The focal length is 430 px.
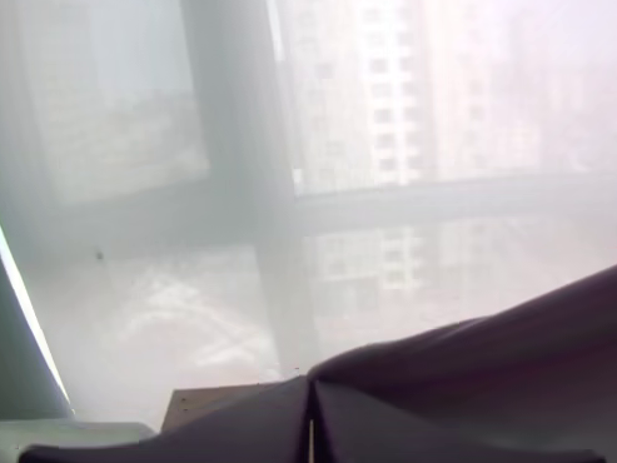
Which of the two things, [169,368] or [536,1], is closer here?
[536,1]

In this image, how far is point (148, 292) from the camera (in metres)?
0.801

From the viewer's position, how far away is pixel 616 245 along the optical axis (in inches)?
30.25

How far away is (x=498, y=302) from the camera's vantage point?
81.2 cm

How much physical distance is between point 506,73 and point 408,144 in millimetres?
223

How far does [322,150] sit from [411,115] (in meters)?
0.161

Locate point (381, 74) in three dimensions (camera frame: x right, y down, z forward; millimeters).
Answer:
(117, -258, 668)

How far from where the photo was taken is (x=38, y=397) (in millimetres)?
916

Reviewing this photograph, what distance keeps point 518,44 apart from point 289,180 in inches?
18.73

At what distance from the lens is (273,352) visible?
846mm

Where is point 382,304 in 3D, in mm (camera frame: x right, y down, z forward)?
(143, 140, 816)

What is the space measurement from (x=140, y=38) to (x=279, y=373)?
70.1cm

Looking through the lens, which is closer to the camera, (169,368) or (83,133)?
(83,133)

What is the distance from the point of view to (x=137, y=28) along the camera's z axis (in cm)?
63.6

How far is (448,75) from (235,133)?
0.368 meters

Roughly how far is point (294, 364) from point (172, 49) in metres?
0.646

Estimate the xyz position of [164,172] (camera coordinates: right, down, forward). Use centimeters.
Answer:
(-25.0, -10.7, 72.1)

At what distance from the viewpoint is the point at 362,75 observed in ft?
2.196

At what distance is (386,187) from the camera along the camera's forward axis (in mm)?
738

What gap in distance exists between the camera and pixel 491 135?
70.4cm
